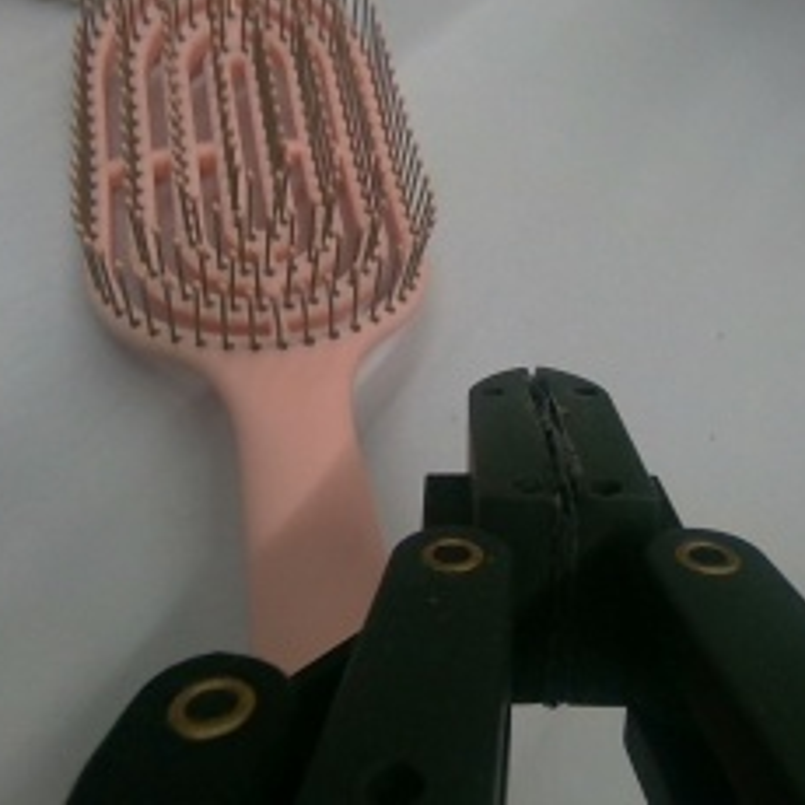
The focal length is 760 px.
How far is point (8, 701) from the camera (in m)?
0.125
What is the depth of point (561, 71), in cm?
23.0
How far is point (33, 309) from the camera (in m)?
0.159
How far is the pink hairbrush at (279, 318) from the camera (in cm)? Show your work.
Actual size ≈ 6.0 cm
Endpoints: (103, 318), (407, 318)
Apparent size = 407 − 103 = 304 px
Depth = focal length × actual size / apparent size = 760 × 6.0 / 304 = 15.0 cm
